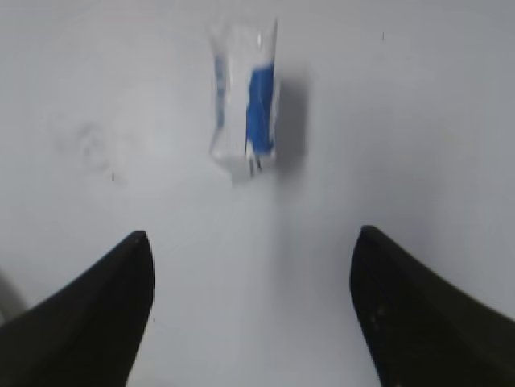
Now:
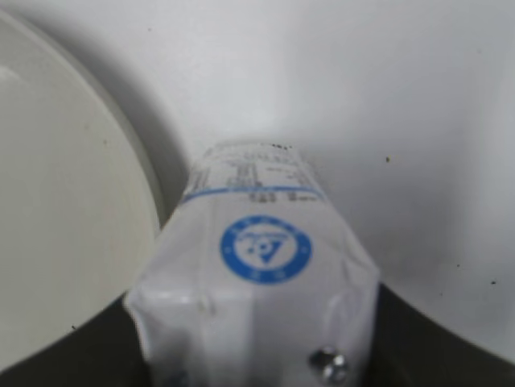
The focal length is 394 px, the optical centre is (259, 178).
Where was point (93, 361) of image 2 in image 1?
on the gripper
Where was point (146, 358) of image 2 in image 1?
on the gripper
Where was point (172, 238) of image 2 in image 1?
moved
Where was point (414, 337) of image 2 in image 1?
on the gripper
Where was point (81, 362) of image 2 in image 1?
on the gripper
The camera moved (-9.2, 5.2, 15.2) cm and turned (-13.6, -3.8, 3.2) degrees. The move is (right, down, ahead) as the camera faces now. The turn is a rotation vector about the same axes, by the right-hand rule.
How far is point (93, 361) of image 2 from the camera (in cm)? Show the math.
In image 1: it moves with the camera, so can't triangulate
Estimated depth: about 6.1 cm
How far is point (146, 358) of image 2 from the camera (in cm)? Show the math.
In image 1: it moves with the camera, so can't triangulate
Estimated depth: about 6.6 cm
